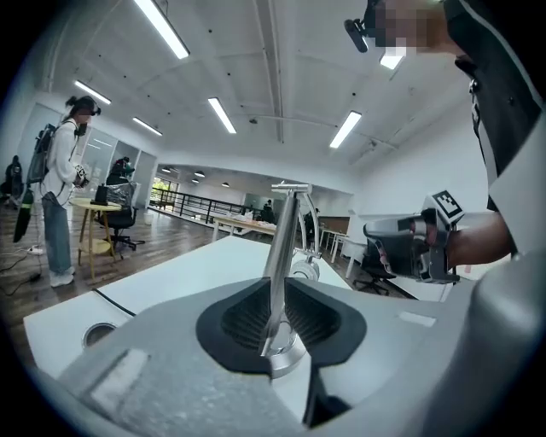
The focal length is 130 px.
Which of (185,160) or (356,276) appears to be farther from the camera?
(185,160)

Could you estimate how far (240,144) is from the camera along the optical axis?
4.18m

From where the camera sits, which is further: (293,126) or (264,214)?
(264,214)

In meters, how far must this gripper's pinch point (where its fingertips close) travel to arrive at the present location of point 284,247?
0.05

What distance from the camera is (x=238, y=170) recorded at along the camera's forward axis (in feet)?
13.77

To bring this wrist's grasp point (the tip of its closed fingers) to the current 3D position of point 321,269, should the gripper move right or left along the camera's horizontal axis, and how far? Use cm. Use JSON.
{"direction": "right", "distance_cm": 21.1}

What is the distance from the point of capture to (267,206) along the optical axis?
14.315 ft

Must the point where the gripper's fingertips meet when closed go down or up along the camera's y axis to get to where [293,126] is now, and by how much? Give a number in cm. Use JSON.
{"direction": "up", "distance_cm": 250.2}

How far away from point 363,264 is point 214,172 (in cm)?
593.8

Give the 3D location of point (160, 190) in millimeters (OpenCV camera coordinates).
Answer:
(-4766, -993, 4290)

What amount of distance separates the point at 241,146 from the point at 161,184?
4038mm

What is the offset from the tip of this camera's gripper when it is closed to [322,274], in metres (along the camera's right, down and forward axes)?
(0.193, 0.203, 0.392)

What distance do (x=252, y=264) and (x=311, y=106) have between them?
3.29 meters

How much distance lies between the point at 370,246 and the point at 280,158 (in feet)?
11.74

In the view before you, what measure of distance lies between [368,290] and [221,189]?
18.379 ft

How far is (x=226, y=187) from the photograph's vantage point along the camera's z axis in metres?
5.06

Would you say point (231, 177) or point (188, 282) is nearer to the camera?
point (188, 282)

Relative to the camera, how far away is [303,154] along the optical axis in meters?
4.00

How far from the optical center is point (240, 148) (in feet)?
13.75

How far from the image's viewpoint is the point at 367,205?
324.2 centimetres

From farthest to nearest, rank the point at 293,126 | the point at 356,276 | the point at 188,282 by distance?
the point at 293,126
the point at 356,276
the point at 188,282

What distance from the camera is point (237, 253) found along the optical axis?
580 mm

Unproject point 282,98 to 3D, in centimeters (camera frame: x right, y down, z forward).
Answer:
(17.2, -253.2, 223.7)

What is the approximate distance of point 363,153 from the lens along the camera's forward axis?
2.98 metres

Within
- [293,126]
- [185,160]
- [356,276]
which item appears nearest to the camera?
[356,276]

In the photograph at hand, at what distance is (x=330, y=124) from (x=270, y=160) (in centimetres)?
215.8

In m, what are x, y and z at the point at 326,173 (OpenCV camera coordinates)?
(1.676, -1.334, 3.928)
